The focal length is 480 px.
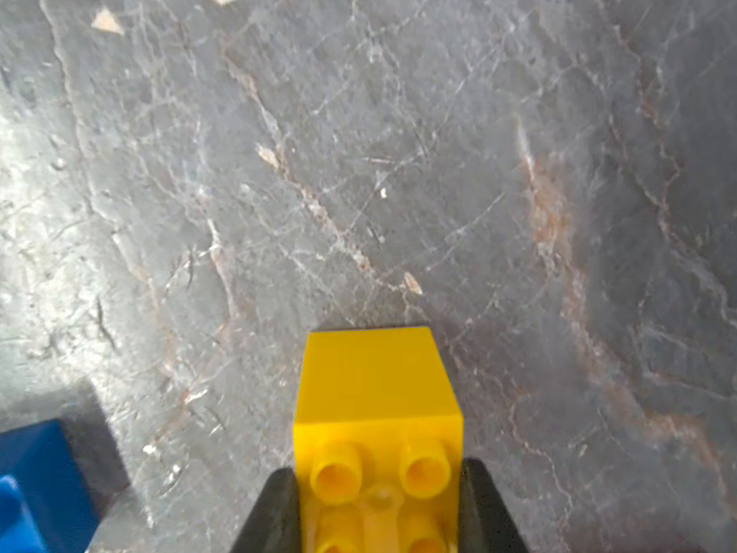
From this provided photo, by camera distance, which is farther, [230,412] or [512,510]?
[512,510]

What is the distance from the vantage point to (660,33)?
0.372 ft

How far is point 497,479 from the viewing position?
14.6 cm

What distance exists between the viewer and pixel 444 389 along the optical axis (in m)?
0.10

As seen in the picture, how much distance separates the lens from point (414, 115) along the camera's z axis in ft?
0.37

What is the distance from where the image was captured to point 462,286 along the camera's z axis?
0.416ft

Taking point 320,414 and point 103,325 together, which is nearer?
point 320,414

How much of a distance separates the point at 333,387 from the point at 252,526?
0.03 m

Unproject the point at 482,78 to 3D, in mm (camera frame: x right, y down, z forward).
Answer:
(27, -44, 112)

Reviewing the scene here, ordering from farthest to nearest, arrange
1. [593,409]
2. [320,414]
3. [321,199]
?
[593,409], [321,199], [320,414]

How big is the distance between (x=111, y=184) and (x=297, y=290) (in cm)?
4.8

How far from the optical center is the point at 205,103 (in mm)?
106

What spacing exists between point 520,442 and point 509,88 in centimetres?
9.3

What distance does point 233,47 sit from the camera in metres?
0.10

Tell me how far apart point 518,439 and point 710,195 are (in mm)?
82

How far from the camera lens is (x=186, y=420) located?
128mm

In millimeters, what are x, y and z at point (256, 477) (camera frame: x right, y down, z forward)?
(-31, 51, 136)

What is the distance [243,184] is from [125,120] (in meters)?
0.03

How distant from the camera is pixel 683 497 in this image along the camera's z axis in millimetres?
157

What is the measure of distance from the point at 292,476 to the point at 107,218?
0.07 m

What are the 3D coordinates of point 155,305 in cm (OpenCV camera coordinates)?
(-5.2, 0.6, 11.8)

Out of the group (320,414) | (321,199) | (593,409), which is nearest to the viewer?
(320,414)

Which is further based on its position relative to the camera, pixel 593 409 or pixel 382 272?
pixel 593 409
